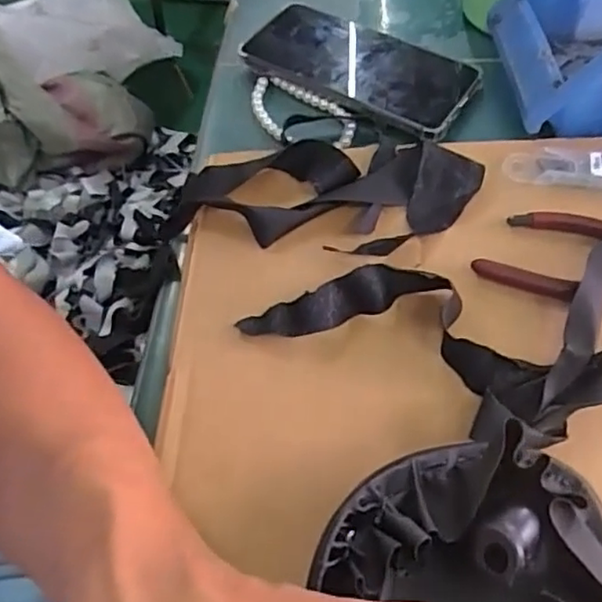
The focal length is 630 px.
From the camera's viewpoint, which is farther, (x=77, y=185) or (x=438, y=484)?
(x=77, y=185)

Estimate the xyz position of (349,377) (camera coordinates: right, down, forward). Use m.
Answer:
(0.024, 0.035, 0.306)

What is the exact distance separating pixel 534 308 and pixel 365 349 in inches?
3.61

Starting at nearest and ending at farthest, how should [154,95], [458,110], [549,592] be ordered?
1. [549,592]
2. [458,110]
3. [154,95]

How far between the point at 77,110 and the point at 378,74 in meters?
1.101

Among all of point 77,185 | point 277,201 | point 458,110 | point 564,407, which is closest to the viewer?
point 564,407

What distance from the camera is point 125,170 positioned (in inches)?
55.37

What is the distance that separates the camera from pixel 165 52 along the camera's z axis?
161.8 centimetres

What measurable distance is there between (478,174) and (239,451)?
0.671 feet

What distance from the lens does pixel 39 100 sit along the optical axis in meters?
1.280

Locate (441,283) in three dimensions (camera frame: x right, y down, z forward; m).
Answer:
(0.072, -0.010, 0.316)

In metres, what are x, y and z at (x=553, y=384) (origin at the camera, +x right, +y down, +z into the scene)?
(0.117, 0.038, 0.287)

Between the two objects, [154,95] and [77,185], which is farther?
[154,95]

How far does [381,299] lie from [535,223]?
102 millimetres

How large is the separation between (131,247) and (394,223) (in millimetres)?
923

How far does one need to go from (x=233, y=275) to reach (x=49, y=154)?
3.632 ft

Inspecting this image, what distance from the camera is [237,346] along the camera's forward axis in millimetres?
326

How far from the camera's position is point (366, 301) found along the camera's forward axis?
0.320 meters

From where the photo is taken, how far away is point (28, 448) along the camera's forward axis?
21.2 centimetres

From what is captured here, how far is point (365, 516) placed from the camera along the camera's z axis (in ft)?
0.731

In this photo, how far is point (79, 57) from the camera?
1419 mm

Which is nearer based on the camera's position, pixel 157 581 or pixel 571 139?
pixel 157 581

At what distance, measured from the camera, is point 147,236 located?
3.993ft
